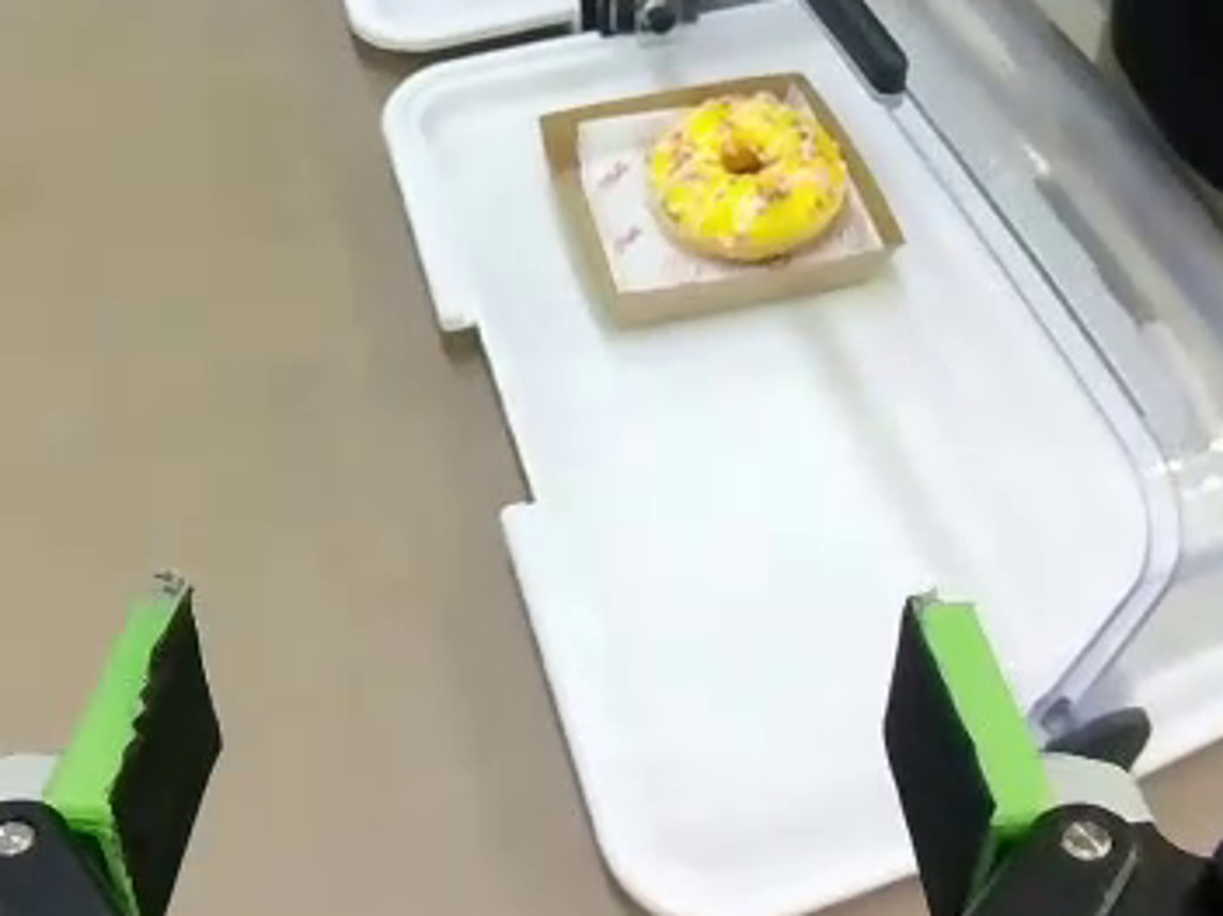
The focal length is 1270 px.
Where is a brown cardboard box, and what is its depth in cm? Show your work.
Pixel: (747, 287)
Endpoints: (568, 227), (865, 166)
Size in the image = sqrt((865 - 568)**2 + (227 - 166)**2) = 303 px
True size ~ 14.5 cm
Distance = focal length * true size / size in the image = 1270 * 14.5 / 303 = 60.8 cm
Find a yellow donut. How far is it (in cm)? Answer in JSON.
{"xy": [747, 175], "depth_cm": 57.5}
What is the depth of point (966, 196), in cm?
34.6
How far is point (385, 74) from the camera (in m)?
0.708
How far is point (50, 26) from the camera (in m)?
0.779
